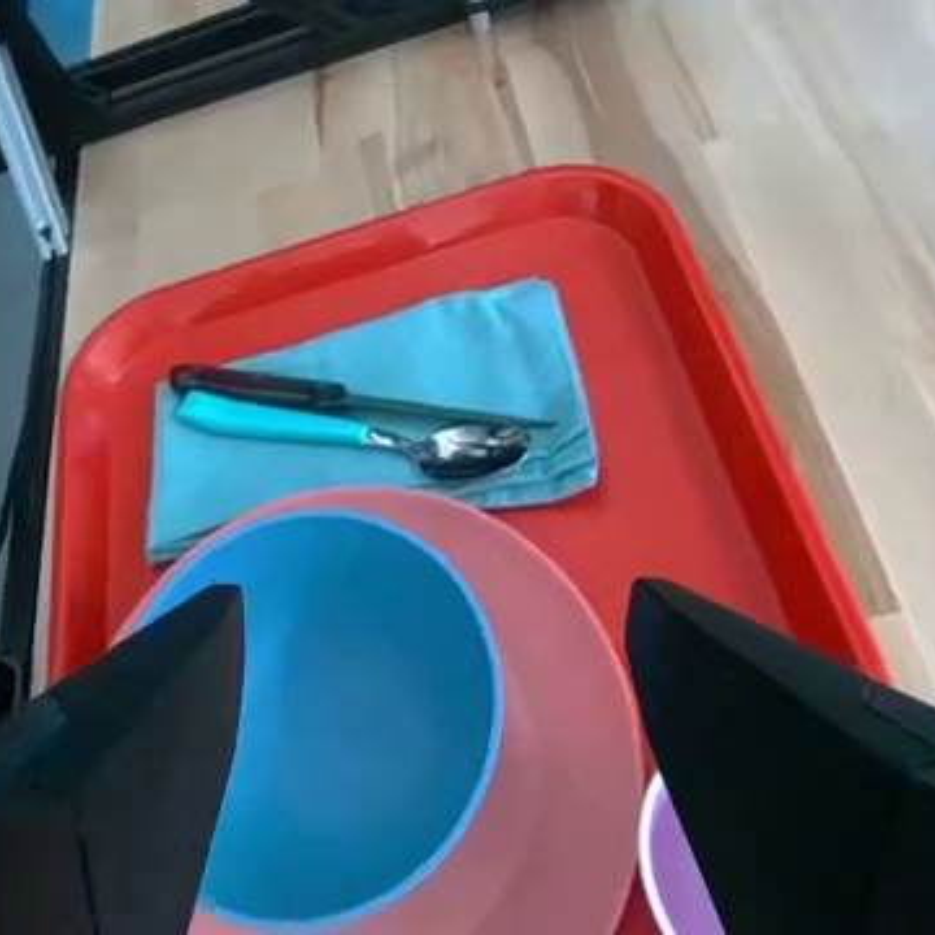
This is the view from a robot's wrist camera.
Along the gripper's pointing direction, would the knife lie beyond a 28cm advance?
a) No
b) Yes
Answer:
b) Yes
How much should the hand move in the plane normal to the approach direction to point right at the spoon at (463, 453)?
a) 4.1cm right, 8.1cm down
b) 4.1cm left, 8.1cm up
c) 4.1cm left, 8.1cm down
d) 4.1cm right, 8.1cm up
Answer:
a) 4.1cm right, 8.1cm down
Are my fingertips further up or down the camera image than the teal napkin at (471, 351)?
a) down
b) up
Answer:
a) down
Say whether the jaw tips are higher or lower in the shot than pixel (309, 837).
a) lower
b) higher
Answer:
b) higher
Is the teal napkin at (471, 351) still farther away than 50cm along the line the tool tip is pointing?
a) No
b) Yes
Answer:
a) No
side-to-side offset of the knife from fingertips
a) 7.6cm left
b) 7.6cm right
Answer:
a) 7.6cm left
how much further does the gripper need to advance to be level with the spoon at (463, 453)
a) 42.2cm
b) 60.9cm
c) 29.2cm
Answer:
c) 29.2cm
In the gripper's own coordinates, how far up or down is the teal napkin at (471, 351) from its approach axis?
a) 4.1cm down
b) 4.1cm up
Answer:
a) 4.1cm down
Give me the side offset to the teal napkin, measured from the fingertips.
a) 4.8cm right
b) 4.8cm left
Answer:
a) 4.8cm right
